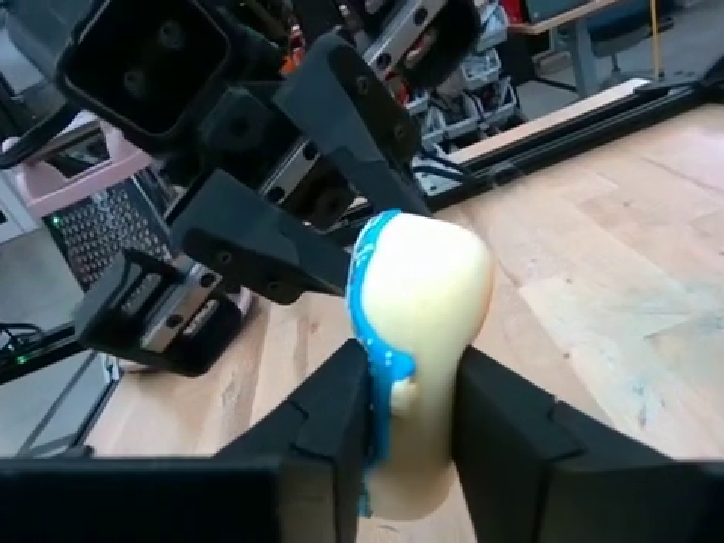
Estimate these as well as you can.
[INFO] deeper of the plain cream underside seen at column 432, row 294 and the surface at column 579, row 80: The surface at column 579, row 80.
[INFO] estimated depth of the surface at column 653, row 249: 36.7 centimetres.
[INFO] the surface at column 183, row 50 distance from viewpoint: 15.0 centimetres.
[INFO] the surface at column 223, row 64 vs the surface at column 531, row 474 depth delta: 9.4 centimetres.
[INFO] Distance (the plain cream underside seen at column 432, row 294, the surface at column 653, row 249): 34.5 centimetres.
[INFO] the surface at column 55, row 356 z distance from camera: 65.1 centimetres.
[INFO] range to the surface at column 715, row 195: 39.3 centimetres.
